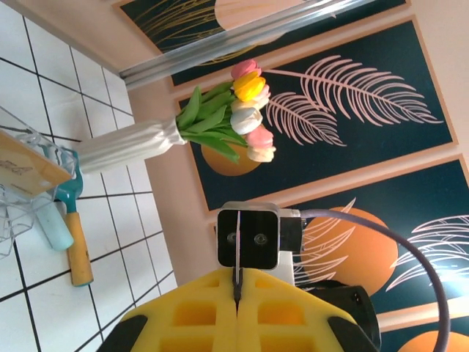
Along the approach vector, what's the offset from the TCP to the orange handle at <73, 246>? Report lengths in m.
roughly 0.240 metres

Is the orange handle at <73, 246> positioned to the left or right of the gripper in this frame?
left

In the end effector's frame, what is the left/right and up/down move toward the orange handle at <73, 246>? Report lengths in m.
left: 0.220 metres and down: 0.185 metres

